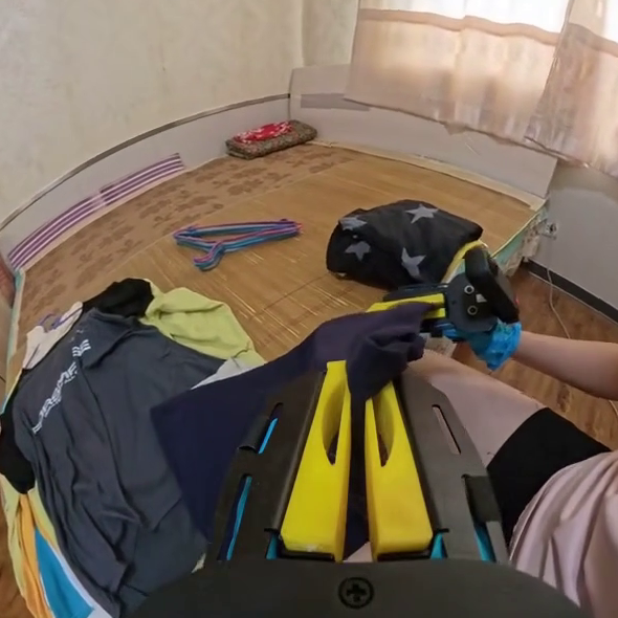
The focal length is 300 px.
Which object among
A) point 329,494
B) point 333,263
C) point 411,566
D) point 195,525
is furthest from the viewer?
point 333,263

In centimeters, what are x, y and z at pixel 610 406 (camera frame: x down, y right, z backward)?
(37.3, 131.4, -78.9)

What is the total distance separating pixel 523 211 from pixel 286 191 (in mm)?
1019

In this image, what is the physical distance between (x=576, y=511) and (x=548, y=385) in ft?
3.549

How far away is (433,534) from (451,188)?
141.6 cm

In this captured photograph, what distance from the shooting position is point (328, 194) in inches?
47.04

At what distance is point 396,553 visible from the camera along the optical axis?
0.161 ft

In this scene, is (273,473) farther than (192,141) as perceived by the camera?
No

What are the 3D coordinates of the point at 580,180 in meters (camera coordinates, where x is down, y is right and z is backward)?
(-0.721, 1.259, -0.984)

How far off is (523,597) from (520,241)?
4.122 ft

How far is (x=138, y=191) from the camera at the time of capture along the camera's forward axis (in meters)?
1.705

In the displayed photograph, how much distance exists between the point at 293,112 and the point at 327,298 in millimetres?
2047

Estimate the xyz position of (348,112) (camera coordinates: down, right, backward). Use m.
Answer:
(-1.300, 0.193, -1.740)

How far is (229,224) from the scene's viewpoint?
3.315ft

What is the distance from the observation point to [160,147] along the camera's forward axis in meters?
1.689

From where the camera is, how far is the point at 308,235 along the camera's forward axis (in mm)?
948

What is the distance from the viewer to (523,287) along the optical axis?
1390 mm

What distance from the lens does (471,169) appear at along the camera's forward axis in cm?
133.3

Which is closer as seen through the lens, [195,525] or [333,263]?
[195,525]

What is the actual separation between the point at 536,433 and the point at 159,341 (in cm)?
72.3

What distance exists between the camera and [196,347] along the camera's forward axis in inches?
24.37

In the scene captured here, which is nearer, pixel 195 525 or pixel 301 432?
pixel 301 432

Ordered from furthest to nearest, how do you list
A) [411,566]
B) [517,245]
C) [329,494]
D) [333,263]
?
[517,245] > [333,263] > [329,494] > [411,566]
